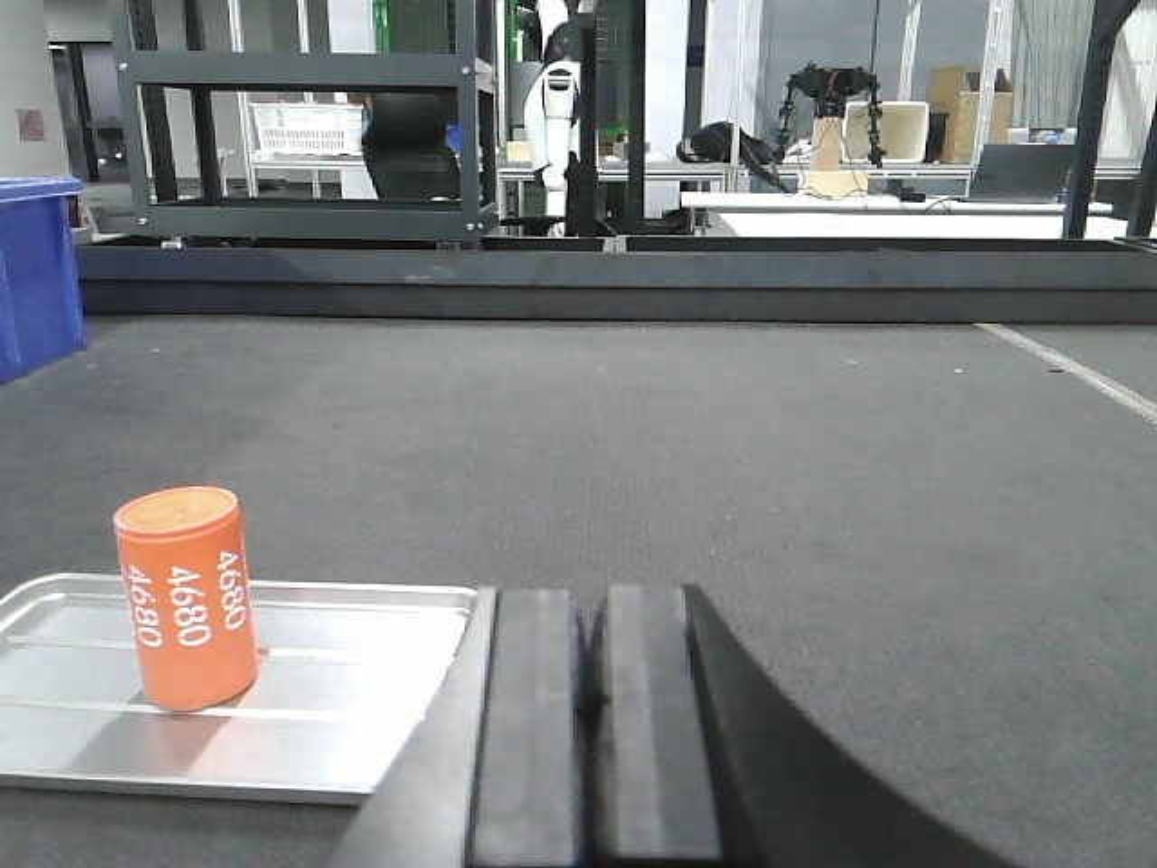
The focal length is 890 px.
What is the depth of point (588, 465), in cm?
63.2
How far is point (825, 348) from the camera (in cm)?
95.3
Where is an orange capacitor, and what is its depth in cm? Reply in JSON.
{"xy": [187, 595], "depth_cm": 36.2}
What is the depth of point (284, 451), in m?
0.645
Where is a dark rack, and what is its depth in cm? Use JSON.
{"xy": [308, 69], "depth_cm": 161.2}
